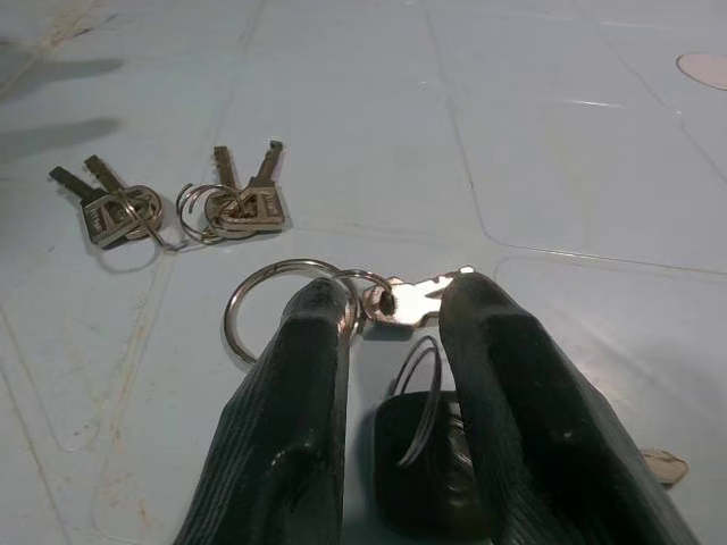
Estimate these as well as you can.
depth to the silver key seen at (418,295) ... 142 mm
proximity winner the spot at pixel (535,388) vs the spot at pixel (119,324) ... the spot at pixel (535,388)
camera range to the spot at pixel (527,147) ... 206 mm
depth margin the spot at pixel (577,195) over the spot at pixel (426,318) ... 46 mm
